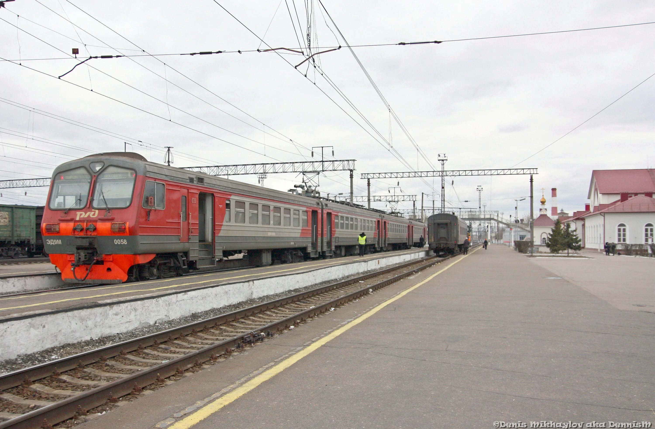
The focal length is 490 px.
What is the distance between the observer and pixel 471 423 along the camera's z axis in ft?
13.2

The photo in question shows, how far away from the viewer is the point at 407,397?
15.3ft

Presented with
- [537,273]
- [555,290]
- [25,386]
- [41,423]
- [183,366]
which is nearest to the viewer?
[41,423]

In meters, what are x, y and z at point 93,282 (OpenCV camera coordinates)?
(-5.71, 1.65, 11.90)

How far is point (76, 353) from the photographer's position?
6.09 metres

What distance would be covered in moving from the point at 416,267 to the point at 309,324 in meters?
15.4

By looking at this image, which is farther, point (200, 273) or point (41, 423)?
point (200, 273)

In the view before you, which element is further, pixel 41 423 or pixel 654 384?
pixel 654 384

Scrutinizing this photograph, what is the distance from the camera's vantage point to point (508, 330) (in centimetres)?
802

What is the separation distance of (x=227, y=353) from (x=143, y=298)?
6.57 ft

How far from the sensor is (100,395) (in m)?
4.44

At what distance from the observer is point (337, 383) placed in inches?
202

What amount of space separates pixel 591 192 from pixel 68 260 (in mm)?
67453

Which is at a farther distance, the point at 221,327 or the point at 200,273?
the point at 200,273

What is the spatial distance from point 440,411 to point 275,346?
3.23 meters

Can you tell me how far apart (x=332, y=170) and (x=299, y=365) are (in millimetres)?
28603

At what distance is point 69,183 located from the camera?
40.4ft

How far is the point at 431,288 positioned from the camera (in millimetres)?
14531

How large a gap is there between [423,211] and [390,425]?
69154 millimetres

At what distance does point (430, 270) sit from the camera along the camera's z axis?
22.3 m

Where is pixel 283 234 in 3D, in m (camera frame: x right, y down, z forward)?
(-1.77, 0.82, 19.86)

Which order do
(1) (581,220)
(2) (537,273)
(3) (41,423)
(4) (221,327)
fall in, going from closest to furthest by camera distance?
(3) (41,423) < (4) (221,327) < (2) (537,273) < (1) (581,220)

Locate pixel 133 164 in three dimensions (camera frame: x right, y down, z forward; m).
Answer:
(-4.73, -1.21, 11.91)
